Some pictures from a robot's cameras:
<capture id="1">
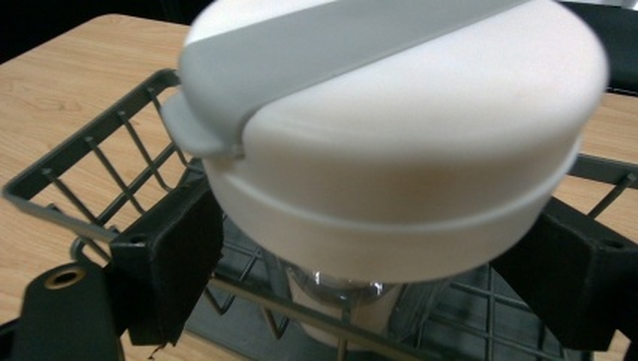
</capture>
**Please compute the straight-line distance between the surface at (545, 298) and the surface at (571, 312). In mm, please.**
approximately 6 mm

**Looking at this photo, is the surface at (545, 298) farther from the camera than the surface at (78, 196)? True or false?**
false

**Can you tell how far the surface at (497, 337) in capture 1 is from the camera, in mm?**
approximately 149 mm

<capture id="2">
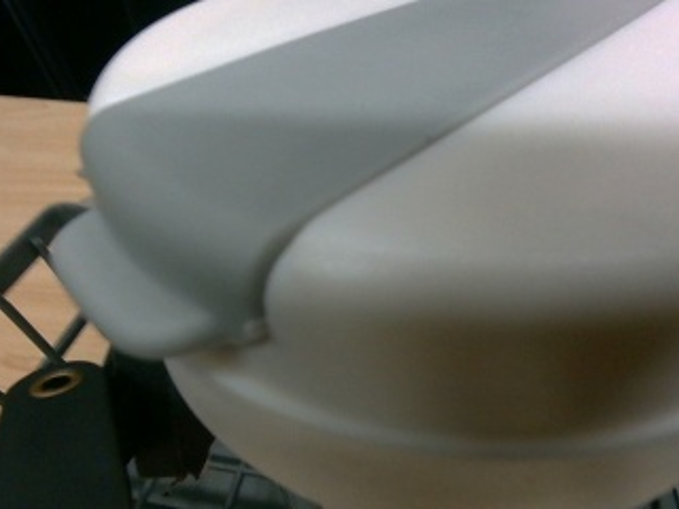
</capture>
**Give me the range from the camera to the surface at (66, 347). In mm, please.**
approximately 172 mm

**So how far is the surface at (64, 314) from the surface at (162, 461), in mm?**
approximately 213 mm

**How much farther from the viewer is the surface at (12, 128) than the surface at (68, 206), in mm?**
approximately 245 mm

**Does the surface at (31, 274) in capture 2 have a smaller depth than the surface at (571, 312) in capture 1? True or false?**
false

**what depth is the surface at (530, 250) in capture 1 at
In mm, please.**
approximately 74 mm

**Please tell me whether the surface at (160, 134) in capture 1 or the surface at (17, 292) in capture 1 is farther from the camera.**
the surface at (160, 134) in capture 1

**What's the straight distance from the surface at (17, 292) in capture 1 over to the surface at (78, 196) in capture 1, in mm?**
approximately 73 mm

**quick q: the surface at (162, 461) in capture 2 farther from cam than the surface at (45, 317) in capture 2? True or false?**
false

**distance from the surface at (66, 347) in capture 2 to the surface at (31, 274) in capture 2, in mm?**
approximately 139 mm

